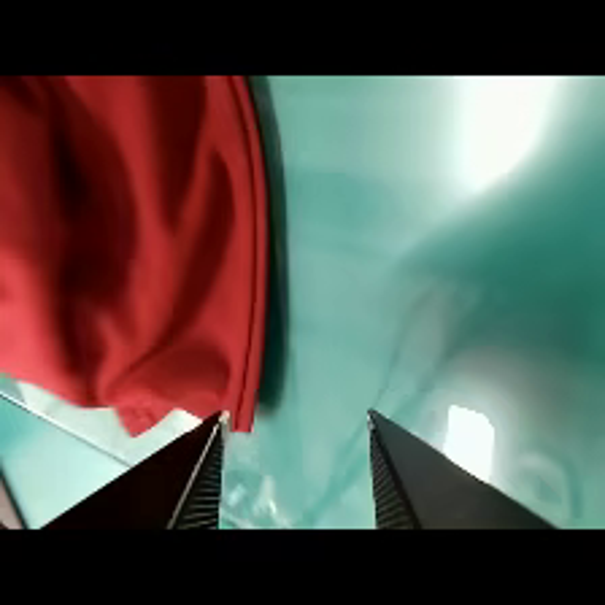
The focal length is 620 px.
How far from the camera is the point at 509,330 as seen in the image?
16.8cm

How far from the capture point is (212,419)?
157 mm

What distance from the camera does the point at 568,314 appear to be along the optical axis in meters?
0.16

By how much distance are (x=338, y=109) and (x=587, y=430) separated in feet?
0.36

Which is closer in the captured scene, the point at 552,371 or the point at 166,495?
the point at 166,495

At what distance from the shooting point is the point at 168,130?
0.20 metres

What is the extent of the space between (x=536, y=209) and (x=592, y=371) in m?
0.04

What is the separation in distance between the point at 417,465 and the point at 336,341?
8.1 cm

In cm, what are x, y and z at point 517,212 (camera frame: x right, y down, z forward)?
(6.3, -3.1, 15.3)

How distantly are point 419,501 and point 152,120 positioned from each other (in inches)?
5.53

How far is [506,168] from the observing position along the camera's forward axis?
150mm

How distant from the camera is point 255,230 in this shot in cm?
20.5

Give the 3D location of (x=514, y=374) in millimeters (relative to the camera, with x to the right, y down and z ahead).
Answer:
(70, 11, 173)

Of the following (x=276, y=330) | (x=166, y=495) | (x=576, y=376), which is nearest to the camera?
(x=166, y=495)

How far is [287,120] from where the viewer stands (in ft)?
0.60

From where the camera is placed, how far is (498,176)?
0.499 ft

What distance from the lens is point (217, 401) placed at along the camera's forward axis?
0.24m

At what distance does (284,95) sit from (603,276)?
0.10m

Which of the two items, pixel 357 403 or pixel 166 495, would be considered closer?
pixel 166 495

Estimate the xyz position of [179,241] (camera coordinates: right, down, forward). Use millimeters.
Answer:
(-29, -33, 216)

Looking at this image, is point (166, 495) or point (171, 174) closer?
point (166, 495)

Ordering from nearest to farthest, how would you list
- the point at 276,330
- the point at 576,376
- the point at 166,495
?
1. the point at 166,495
2. the point at 576,376
3. the point at 276,330

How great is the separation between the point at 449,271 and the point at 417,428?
5.7cm
